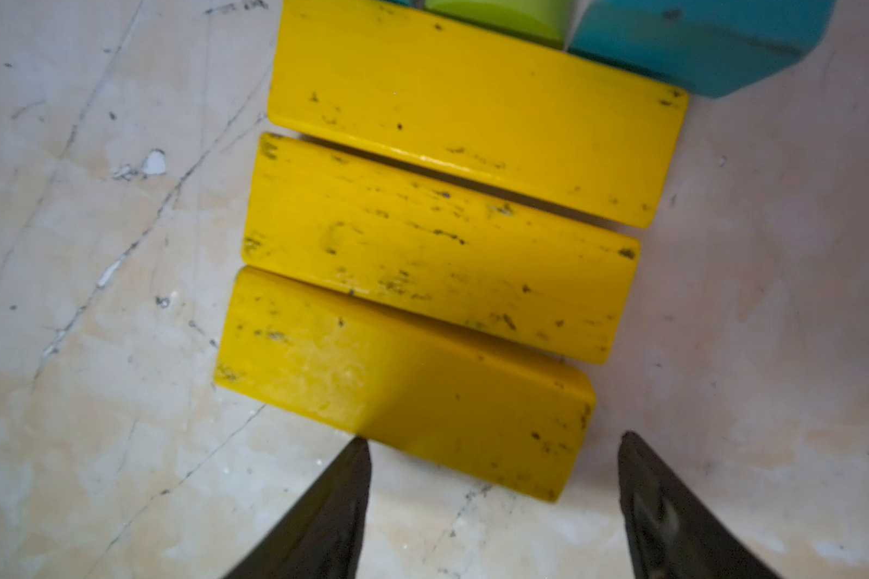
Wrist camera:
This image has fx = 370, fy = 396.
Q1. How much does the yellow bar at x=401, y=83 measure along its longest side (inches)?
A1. It measures roughly 3.5 in.

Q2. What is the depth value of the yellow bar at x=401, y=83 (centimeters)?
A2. Around 8.0 cm.

